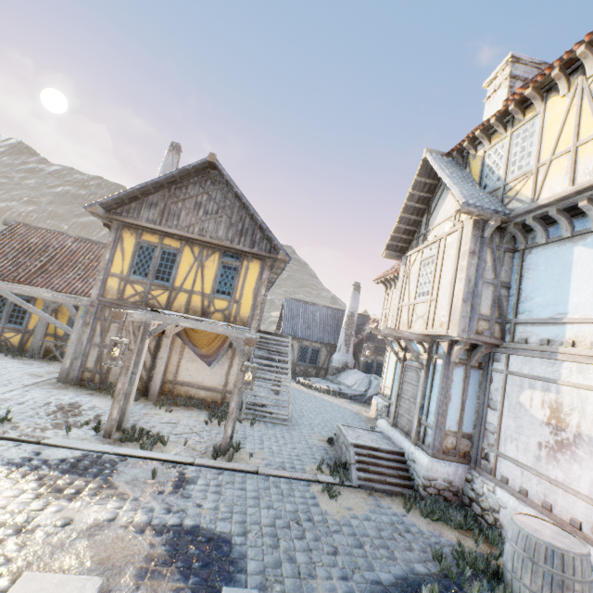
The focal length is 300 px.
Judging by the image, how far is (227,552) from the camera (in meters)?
4.29

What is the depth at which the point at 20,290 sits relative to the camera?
10.1 meters

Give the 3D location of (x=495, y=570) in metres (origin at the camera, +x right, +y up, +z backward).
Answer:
(3.26, -4.49, -4.86)

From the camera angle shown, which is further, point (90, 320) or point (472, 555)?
point (90, 320)

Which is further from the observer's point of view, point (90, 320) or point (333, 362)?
point (333, 362)

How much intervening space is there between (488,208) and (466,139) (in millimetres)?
3193

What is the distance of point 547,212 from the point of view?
6344 millimetres

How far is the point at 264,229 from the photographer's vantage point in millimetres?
10914

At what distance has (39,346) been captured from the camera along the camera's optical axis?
12609 millimetres

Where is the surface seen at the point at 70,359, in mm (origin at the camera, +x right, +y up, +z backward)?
(-7758, -2151, -10195)

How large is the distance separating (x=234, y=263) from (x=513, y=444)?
9694 mm

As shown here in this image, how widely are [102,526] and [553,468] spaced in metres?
7.65

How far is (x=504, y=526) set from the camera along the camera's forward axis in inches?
233

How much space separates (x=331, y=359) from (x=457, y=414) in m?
15.2

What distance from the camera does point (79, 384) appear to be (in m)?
10.1

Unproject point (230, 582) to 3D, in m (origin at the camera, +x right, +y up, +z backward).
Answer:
(-0.85, -3.68, -3.81)

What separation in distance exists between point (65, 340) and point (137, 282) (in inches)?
214

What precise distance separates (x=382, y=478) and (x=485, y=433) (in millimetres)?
2690

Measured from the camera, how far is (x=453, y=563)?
16.7ft

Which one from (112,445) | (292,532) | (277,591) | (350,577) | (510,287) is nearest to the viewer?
(277,591)

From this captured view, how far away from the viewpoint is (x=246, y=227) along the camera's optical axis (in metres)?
11.3

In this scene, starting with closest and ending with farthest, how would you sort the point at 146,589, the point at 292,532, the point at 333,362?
the point at 146,589, the point at 292,532, the point at 333,362

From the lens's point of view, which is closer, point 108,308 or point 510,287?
point 510,287
